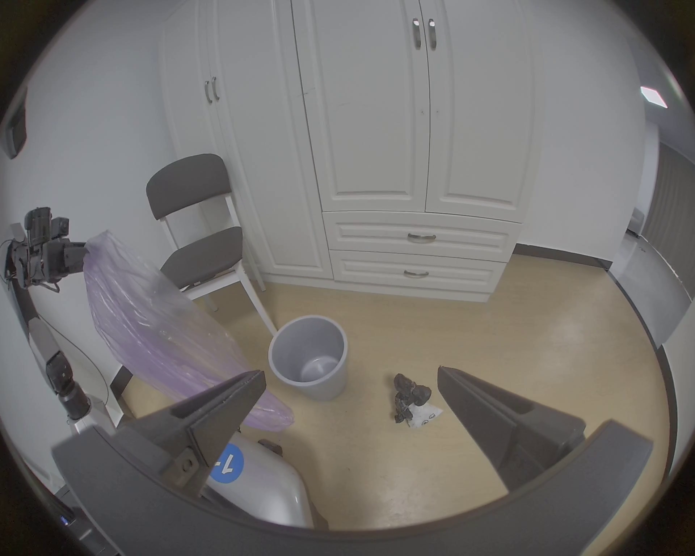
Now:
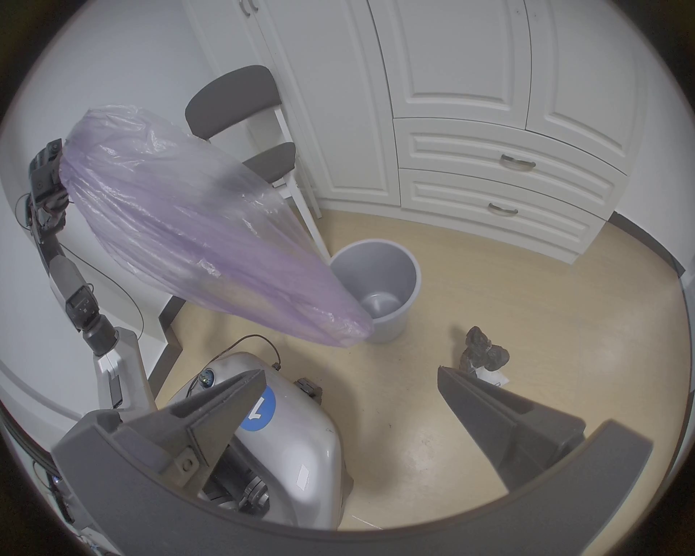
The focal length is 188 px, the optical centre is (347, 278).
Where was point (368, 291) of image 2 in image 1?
[310, 358]
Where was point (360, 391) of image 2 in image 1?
[316, 444]
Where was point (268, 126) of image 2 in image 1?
[218, 207]
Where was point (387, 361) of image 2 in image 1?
[335, 414]
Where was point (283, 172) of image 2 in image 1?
[232, 262]
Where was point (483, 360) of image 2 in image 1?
[411, 398]
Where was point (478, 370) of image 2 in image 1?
[410, 407]
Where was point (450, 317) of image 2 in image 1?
[383, 369]
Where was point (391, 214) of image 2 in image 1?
[326, 285]
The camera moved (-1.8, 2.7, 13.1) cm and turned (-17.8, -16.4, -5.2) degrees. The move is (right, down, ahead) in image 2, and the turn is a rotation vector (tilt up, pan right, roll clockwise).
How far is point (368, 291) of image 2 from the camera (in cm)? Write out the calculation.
Same point in image 1: (310, 358)
Lens distortion: small
Without the rotation = (310, 358) rotated by (17.8, 16.4, 5.2) degrees = (361, 293)
Parallax in x = 361 − 368 = -7 px, too small to triangulate
Depth ≈ 63.2 cm
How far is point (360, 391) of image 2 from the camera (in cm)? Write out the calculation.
Same point in image 1: (316, 444)
Lens distortion: too large to triangulate
Depth ≈ 49.1 cm
